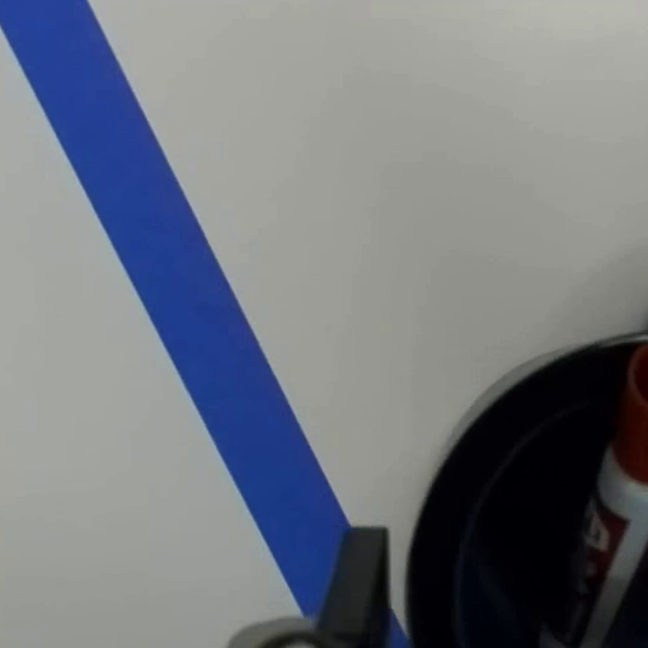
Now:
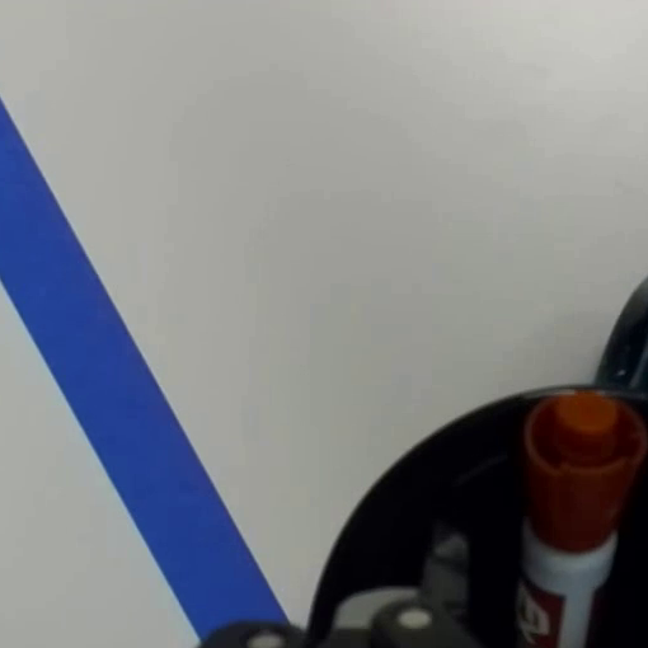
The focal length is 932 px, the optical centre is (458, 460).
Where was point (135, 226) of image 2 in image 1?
[222, 126]
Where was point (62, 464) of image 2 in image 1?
[143, 358]
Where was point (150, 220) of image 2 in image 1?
[237, 121]
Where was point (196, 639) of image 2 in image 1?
[264, 531]
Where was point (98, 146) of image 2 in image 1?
[188, 41]
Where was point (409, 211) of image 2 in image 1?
[494, 130]
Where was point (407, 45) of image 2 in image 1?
out of view
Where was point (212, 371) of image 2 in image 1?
[292, 277]
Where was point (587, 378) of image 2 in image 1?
out of view
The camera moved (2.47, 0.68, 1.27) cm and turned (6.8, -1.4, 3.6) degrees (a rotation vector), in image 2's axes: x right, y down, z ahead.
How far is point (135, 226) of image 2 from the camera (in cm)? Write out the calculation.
In image 1: (222, 126)
Lens distortion: small
With the camera's turn undone = (222, 126) rotated by (-6.8, 1.4, -3.6) degrees = (237, 262)
Disparity in x = 237 - 135 = 102 px
Pixels from centre = 237 - 458 = -221 px
Depth = (focal length · move right - pixels from centre · move ahead) / disparity = (932 · 2.47 - (-221) · 1.27) / 102 = (2302.04 - (-280.67)) / 102 = 2582.71 / 102 = 25.3 cm
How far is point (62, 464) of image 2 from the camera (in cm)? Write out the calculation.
In image 1: (143, 358)
Lens distortion: small
With the camera's turn undone = (143, 358) rotated by (-6.8, 1.4, -3.6) degrees = (167, 488)
Disparity in x = 167 - 62 = 105 px
Pixels from centre = 167 - 458 = -291 px
Depth = (focal length · move right - pixels from centre · move ahead) / disparity = (932 · 2.47 - (-291) · 1.27) / 105 = (2302.04 - (-369.57)) / 105 = 2671.61 / 105 = 25.4 cm
